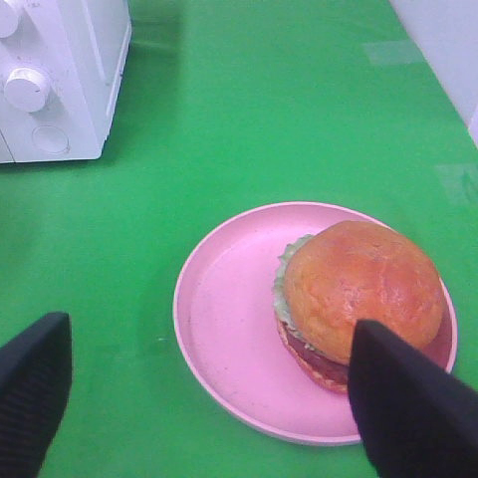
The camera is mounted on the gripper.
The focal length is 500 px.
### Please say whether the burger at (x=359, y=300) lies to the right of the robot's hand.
yes

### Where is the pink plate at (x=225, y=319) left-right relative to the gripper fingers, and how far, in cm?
right by 1.3 centimetres

